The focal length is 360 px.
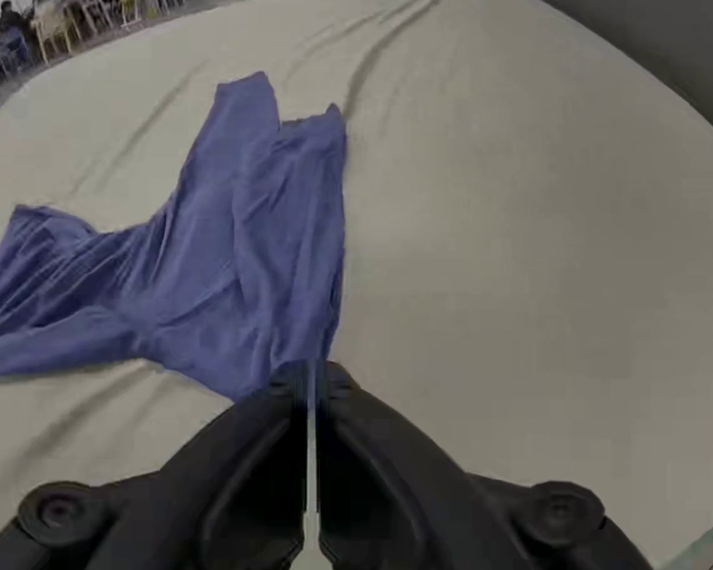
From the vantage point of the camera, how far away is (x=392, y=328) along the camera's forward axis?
0.276 m

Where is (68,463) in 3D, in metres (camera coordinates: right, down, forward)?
(-0.235, 0.170, 0.218)

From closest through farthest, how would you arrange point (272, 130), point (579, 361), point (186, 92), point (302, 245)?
point (579, 361) → point (302, 245) → point (272, 130) → point (186, 92)

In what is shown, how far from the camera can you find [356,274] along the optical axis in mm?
304

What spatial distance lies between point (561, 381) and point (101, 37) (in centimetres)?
570.9

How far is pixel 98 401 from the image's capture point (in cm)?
24.7

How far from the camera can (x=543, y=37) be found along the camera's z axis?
55.4 centimetres

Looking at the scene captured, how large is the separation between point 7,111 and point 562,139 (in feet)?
5.252

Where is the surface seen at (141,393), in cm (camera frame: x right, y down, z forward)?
(-17.1, 9.6, 25.2)

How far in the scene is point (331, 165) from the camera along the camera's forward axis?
0.373m

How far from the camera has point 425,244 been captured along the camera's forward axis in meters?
0.315

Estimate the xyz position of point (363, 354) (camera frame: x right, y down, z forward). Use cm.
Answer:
(0.6, 5.2, 26.7)

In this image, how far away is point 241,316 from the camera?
27.6 cm

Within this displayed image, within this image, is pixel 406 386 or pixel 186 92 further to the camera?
pixel 186 92

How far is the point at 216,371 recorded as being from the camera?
0.829ft

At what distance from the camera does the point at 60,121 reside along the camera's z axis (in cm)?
56.1

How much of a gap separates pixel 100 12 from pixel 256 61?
5.679 metres

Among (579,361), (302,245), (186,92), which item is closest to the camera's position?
(579,361)

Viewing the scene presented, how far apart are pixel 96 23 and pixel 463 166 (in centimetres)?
616.8

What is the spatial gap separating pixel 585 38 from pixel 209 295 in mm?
882

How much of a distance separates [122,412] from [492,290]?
1.052ft

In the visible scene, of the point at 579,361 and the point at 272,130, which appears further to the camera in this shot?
the point at 272,130

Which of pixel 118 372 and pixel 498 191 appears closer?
pixel 118 372
